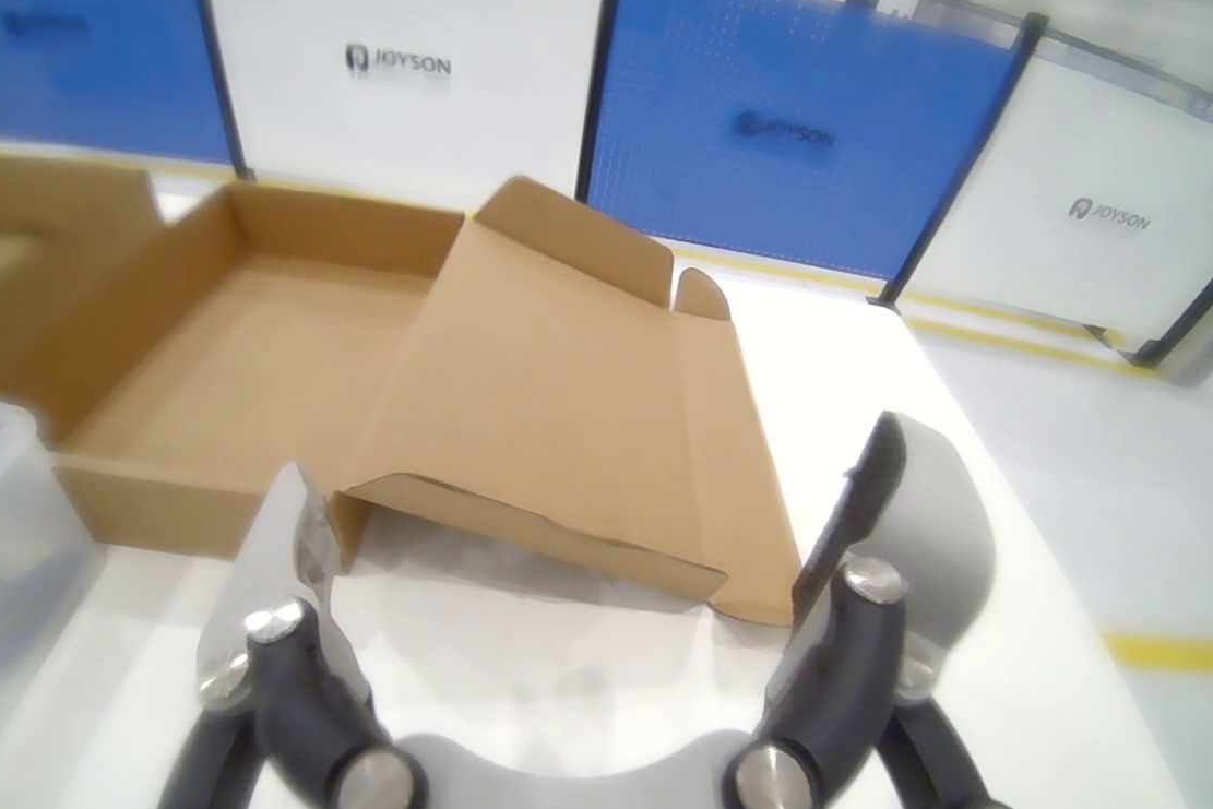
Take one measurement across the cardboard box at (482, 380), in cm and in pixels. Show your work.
Physical size ≈ 48.5 cm
Edge pixels: (46, 328), (756, 414)
Size in pixels = √((756 − 46)² + (414 − 328)²) = 715 px
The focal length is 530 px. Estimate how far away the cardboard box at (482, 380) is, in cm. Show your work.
Depth = focal length × physical size / size in pixels = 530 × 48.5 / 715 = 36.0 cm
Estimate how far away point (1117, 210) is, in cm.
213.6
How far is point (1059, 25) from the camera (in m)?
1.716
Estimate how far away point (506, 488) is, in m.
0.281
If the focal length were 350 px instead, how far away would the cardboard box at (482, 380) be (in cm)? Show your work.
Depth = focal length × physical size / size in pixels = 350 × 48.5 / 715 = 23.7 cm
